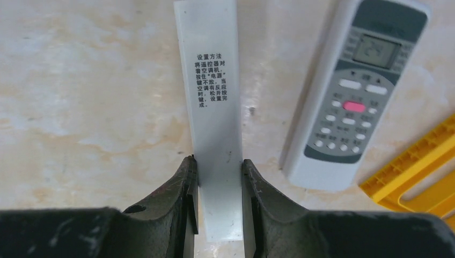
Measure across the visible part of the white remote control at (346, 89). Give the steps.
Physical size ≈ 5.2 cm
Endpoints: (314, 77), (387, 105)
Size in the image = √((387 - 314)² + (105 - 77)²) = 78 px
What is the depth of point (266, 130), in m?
0.170
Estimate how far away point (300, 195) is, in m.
0.198
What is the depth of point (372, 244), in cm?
3.1
